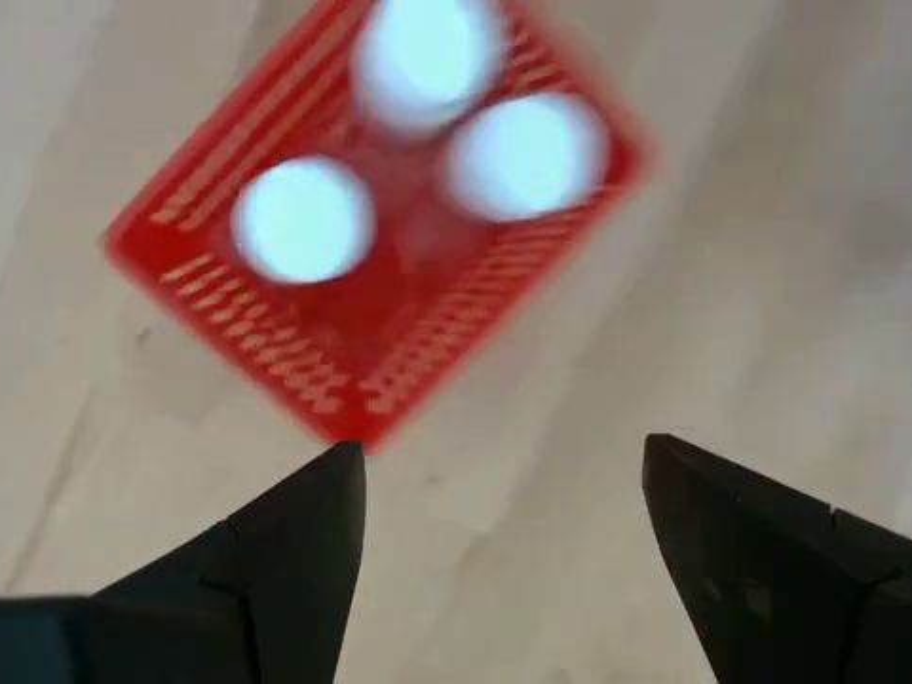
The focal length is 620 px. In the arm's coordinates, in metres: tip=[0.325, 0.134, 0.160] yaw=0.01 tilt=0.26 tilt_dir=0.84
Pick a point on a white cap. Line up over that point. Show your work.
White cap: pixel (301, 211)
Where the gripper would land: (404, 335)
Offset right in the picture ≈ -0.039 m
Offset up in the picture ≈ 0.048 m
Picture right, in the arm's axes = (cos(yaw), sin(yaw)) = (cos(0.01), sin(0.01)) = (1.000, 0.010)
Picture up, in the arm's axes = (-sin(yaw), cos(yaw)) = (-0.010, 1.000)
Move = offset right * picture right + offset up * picture up = -0.039 * (1.000, 0.010) + 0.048 * (-0.010, 1.000) = (-0.039, 0.048) m
Target = tip + move = (0.325, 0.134) + (-0.039, 0.048) = (0.286, 0.182) m
Length of the move = sqrt((-0.039)^2 + 0.048^2) = 0.062 m
Lined up to begin with (within 0.02 m)? 0.062 >= 0.02, so no
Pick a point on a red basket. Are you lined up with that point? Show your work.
Red basket: pixel (348, 342)
Where the gripper would land: (404, 335)
Offset right in the picture ≈ -0.024 m
Offset up in the picture ≈ -0.003 m
Picture right, in the arm's axes = (cos(yaw), sin(yaw)) = (cos(0.01), sin(0.01)) = (1.000, 0.010)
Picture up, in the arm's axes = (-sin(yaw), cos(yaw)) = (-0.010, 1.000)
Move = offset right * picture right + offset up * picture up = -0.024 * (1.000, 0.010) + (-0.003) * (-0.010, 1.000) = (-0.024, -0.003) m
Target = tip + move = (0.325, 0.134) + (-0.024, -0.003) = (0.301, 0.131) m
Length of the move = sqrt((-0.024)^2 + (-0.003)^2) = 0.024 m
Lined up (within 0.02 m)? 0.024 >= 0.02, so no
